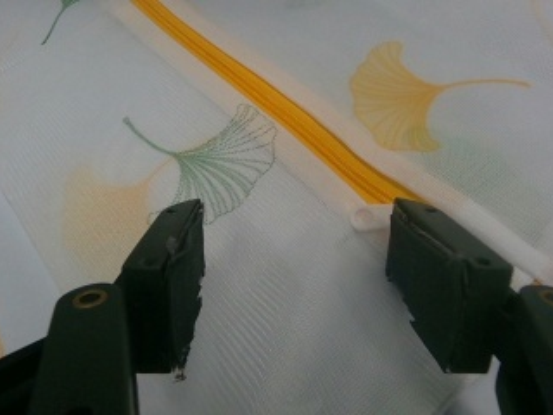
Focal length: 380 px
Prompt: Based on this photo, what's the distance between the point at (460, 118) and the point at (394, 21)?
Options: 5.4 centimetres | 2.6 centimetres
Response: 5.4 centimetres

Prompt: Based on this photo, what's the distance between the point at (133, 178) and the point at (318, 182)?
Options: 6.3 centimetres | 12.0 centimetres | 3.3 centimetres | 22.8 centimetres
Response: 6.3 centimetres

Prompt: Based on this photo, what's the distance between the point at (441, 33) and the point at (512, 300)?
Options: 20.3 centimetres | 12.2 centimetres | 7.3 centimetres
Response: 12.2 centimetres

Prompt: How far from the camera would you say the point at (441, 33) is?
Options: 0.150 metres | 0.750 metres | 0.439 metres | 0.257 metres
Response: 0.150 metres

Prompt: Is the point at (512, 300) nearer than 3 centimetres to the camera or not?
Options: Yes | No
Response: No

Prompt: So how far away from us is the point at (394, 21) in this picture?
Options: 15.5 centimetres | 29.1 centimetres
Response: 15.5 centimetres

